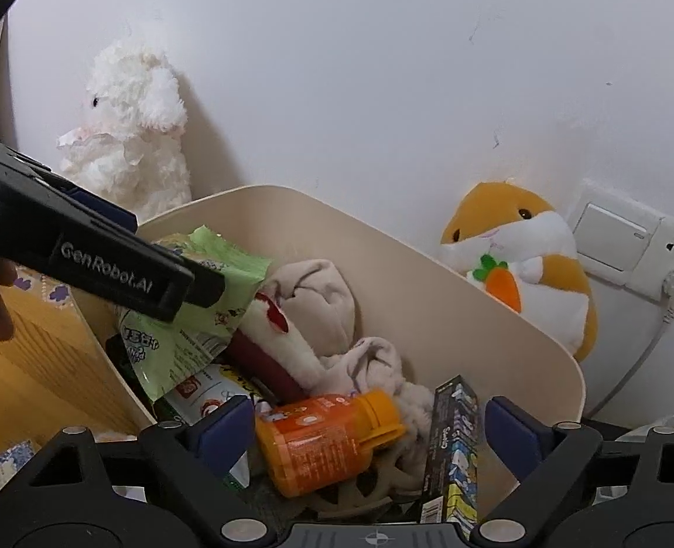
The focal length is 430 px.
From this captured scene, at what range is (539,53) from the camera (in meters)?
0.30

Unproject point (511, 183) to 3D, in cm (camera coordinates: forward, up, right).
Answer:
(37.0, 8.4, 15.7)

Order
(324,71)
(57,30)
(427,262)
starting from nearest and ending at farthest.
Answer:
(427,262), (324,71), (57,30)

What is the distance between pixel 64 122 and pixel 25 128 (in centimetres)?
11.3

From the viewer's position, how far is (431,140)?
1.237 feet

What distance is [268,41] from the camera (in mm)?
370

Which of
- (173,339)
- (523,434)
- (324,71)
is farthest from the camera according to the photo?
(324,71)

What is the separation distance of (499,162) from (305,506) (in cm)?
31.8

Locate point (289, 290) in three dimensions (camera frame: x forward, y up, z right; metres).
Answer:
(0.331, -0.013, -0.036)

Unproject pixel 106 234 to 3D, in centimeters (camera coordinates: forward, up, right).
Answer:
(12.2, 1.3, -7.2)

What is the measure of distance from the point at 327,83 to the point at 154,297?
0.989ft

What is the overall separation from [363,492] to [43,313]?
34.7 cm

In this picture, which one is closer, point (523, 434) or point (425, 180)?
point (523, 434)

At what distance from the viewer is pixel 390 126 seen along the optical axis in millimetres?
382

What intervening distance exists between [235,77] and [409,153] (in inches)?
7.49

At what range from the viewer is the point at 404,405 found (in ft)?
0.90

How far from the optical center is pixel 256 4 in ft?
1.15

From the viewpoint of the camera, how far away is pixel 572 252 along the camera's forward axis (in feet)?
1.06

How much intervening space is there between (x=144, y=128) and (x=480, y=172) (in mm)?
316

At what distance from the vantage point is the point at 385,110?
375 mm

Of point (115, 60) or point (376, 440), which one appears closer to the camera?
point (376, 440)

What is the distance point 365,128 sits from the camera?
392 millimetres

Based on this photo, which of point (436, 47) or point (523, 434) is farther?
point (436, 47)
